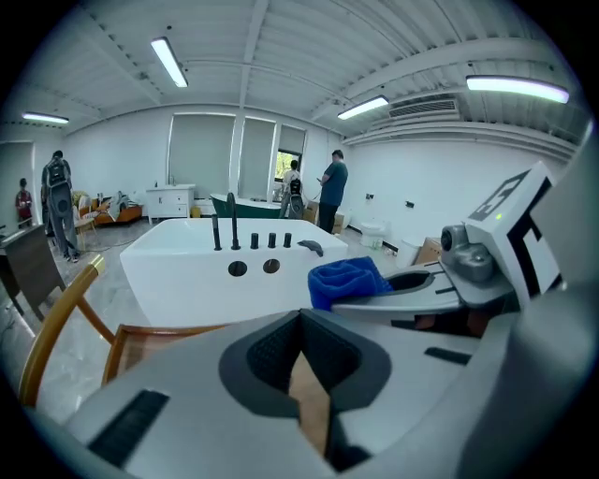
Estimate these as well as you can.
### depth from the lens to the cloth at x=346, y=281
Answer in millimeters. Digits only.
122

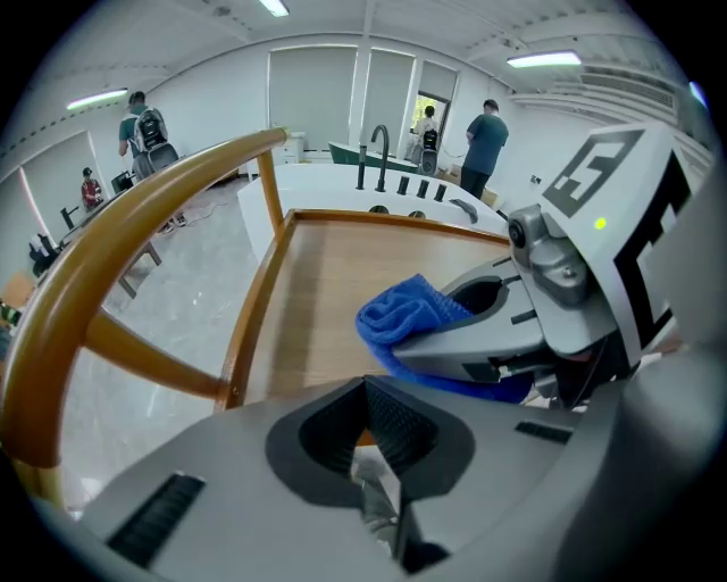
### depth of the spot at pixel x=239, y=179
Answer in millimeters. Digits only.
2573

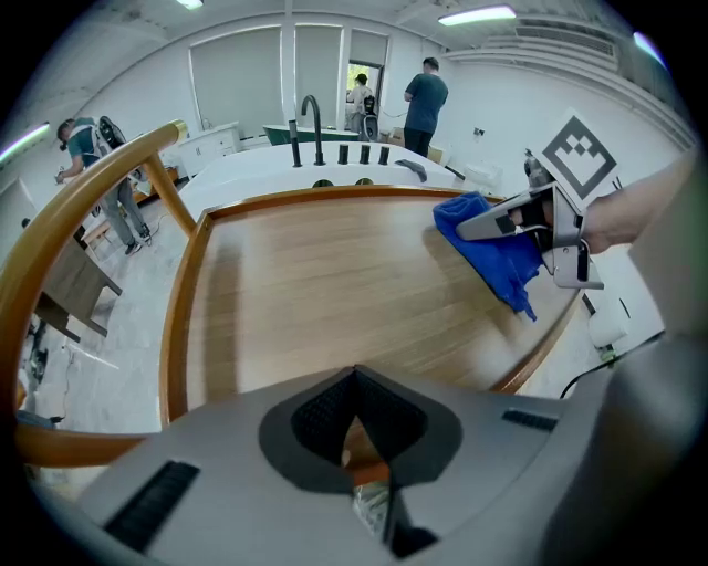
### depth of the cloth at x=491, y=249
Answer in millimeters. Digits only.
158

